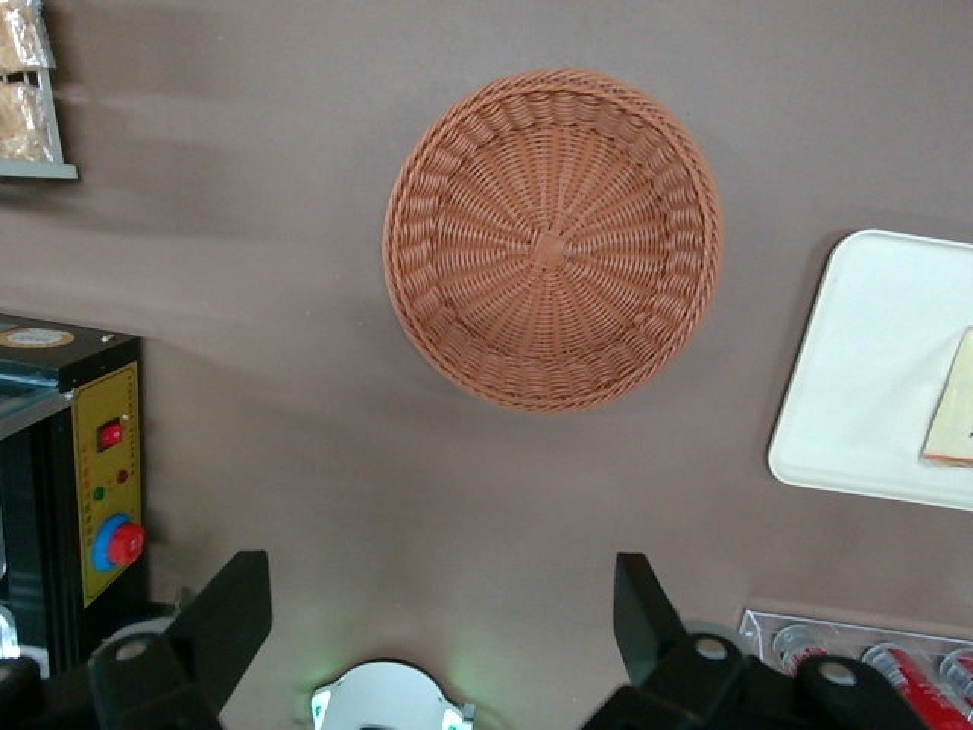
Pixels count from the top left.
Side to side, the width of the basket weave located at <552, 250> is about 29 cm.
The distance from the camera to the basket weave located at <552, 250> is 55 cm.
